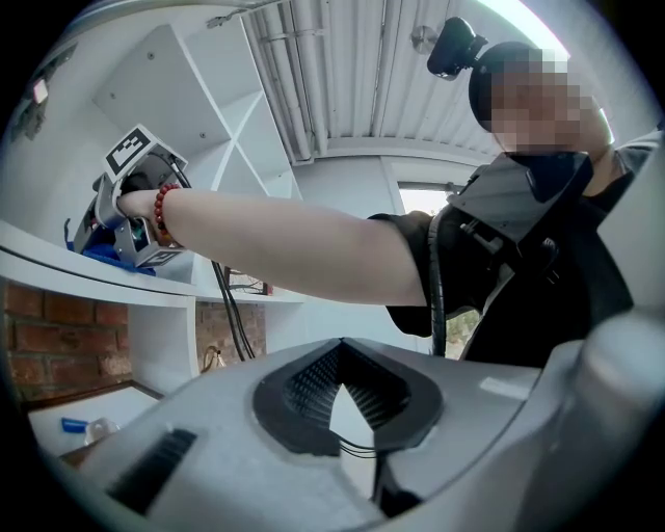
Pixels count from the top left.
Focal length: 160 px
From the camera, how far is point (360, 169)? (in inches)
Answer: 57.0 inches
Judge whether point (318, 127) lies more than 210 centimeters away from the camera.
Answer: Nope
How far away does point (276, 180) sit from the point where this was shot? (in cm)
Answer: 69.6 centimeters
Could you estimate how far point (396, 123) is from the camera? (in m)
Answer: 1.247 meters
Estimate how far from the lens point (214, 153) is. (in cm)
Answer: 23.3 centimeters
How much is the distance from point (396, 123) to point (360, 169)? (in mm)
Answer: 672 millimeters
